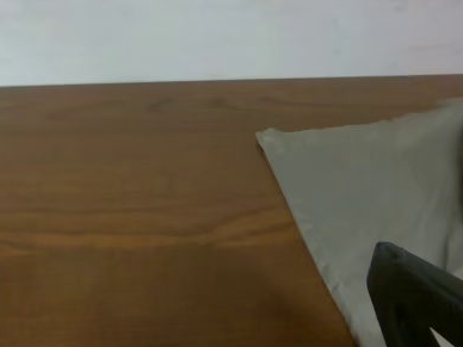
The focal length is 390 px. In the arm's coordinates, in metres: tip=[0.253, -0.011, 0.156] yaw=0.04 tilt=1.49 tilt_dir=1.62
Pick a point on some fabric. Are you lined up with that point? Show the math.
Fabric: at (432, 183)
Going straight down, the gripper lands: below the image
Gap right in the image: about 0.244 m
Gap up in the image: about 0.242 m
Image right, in the arm's axes = (cos(yaw), sin(yaw)) = (cos(0.04), sin(0.04)) = (0.999, 0.040)
Image up, in the arm's axes = (-sin(yaw), cos(yaw)) = (-0.040, 0.999)
Move = gap right * image right + gap up * image up = 0.244 * (0.999, 0.040) + 0.242 * (-0.040, 0.999) = (0.234, 0.252) m
Target = tip + move = (0.253, -0.011) + (0.234, 0.252) = (0.487, 0.241) m
Distance to move = sqrt(0.234^2 + 0.252^2) = 0.344 m
Lined up (within 0.02 m)? 0.344 >= 0.02, so no
